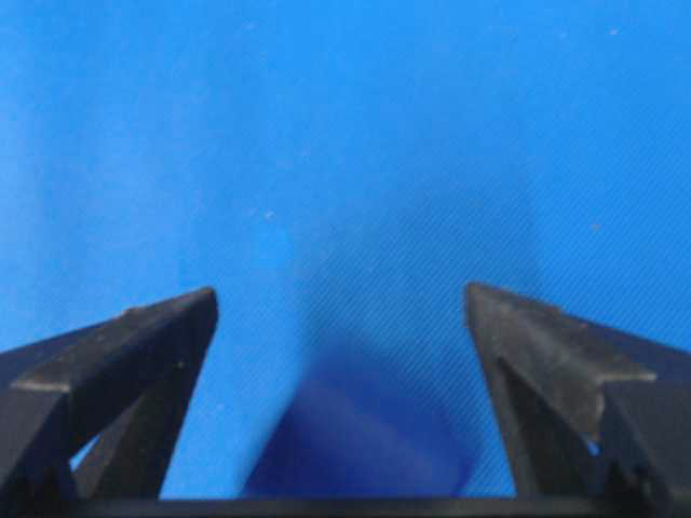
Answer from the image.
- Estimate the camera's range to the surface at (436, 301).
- 19.5 cm
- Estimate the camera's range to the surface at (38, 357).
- 10.2 cm
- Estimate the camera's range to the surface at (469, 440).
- 18.6 cm
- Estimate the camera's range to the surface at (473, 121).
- 20.4 cm
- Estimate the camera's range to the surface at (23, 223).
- 21.1 cm
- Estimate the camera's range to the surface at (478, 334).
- 14.6 cm
